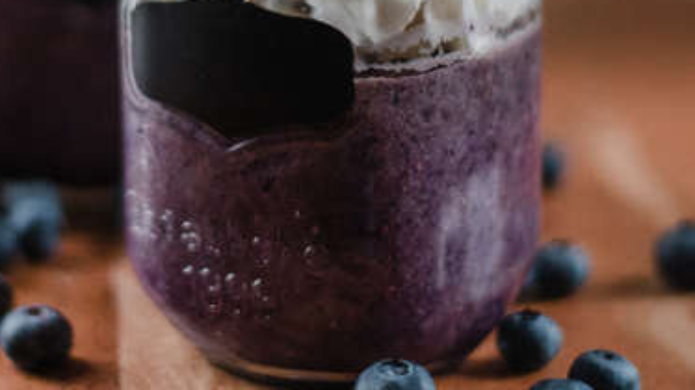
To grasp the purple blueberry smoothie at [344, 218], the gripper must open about 0.080 meters.
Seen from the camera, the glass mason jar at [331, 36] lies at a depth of 0.379 meters.
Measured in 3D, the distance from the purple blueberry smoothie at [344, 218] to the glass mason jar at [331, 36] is 0.036 meters.
